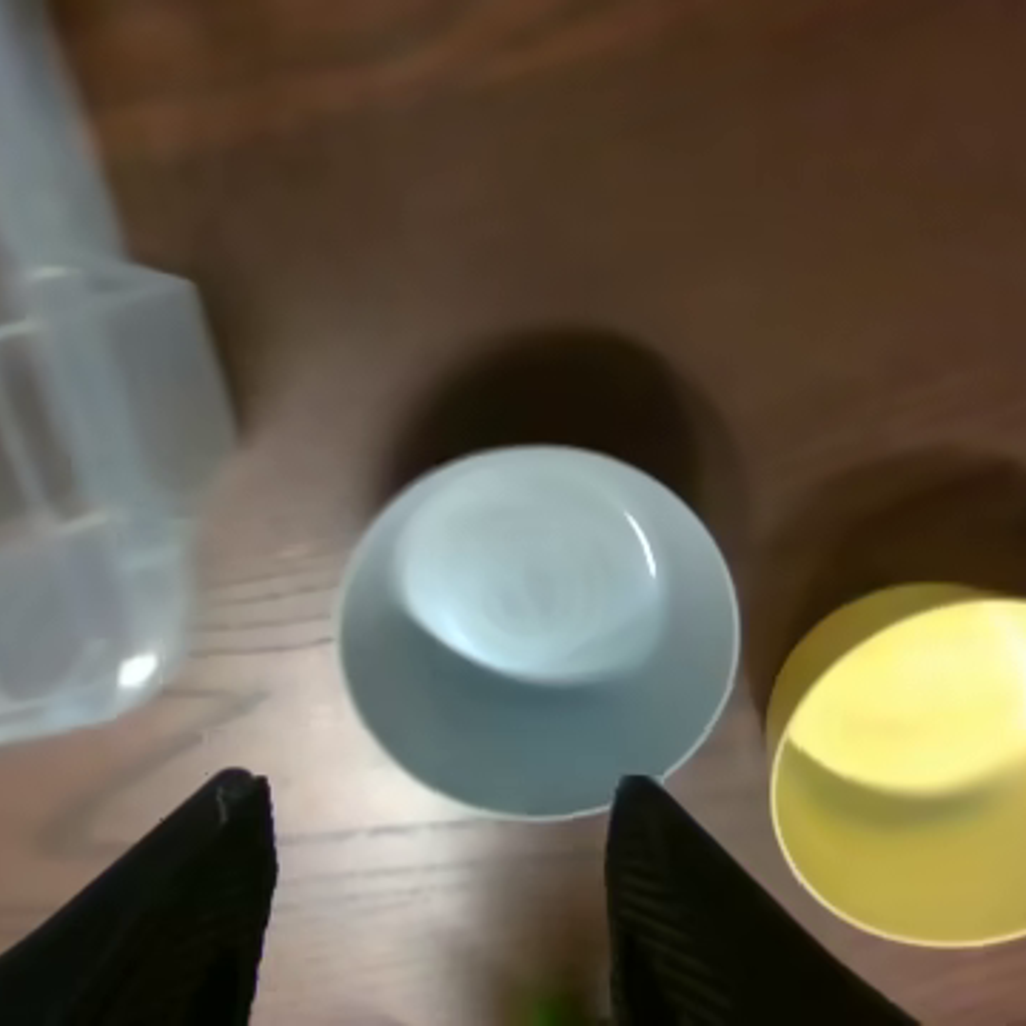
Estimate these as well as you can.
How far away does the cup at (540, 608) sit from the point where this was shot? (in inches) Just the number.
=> 12.6
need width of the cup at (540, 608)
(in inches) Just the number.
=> 4.7
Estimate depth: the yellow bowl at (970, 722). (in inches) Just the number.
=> 12.5
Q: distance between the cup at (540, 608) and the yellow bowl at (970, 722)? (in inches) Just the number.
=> 6.1
